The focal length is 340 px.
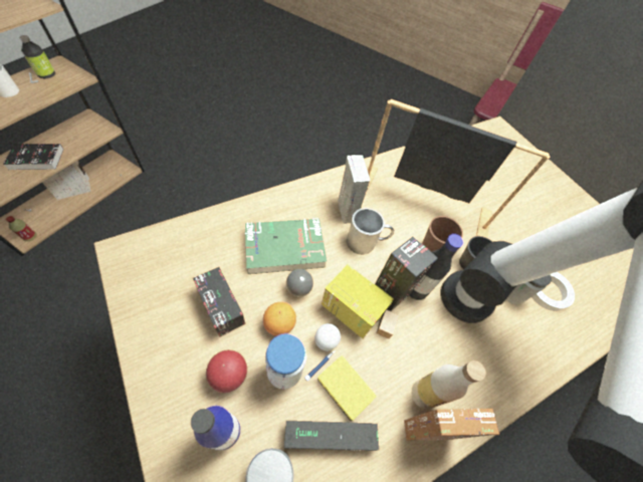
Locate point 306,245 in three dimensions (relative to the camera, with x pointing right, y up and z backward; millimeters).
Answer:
(-37, -12, -867)

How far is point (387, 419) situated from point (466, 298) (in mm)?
327

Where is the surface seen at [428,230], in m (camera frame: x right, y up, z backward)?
(0.267, 0.026, -0.847)

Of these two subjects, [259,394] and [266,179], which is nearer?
[259,394]

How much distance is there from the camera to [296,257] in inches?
33.25

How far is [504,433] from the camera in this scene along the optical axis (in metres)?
1.379

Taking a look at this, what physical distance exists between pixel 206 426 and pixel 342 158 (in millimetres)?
1876

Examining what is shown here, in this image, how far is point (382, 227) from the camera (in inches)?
33.03

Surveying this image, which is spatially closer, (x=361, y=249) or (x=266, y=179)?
(x=361, y=249)

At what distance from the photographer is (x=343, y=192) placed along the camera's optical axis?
0.927 m

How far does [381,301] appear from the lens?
0.735m

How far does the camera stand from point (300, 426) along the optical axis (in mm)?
641

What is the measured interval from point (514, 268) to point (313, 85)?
2274mm

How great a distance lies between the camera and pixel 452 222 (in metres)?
0.864

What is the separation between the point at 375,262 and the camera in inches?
35.35

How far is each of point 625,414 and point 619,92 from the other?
951mm

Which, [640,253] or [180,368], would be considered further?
[180,368]

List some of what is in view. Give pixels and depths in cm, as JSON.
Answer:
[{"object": "jar", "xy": [285, 360], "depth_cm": 60.0}, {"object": "cup", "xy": [441, 232], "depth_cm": 90.3}, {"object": "bottle", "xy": [215, 428], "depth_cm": 49.4}, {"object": "ball", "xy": [299, 282], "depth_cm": 77.5}]
